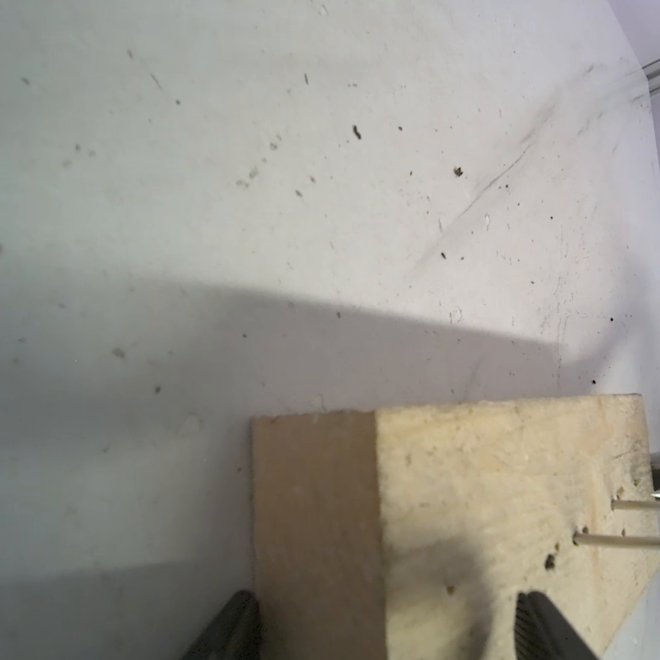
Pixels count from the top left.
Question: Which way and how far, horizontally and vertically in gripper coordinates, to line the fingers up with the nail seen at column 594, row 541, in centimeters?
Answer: Right: 6.4 centimeters, down: 2.5 centimeters.

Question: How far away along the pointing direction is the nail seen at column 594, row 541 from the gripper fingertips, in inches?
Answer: 1.7 inches.

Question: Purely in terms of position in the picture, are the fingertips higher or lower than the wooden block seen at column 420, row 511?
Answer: Lower.

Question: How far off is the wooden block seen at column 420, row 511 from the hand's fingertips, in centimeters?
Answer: 2.7 centimeters.

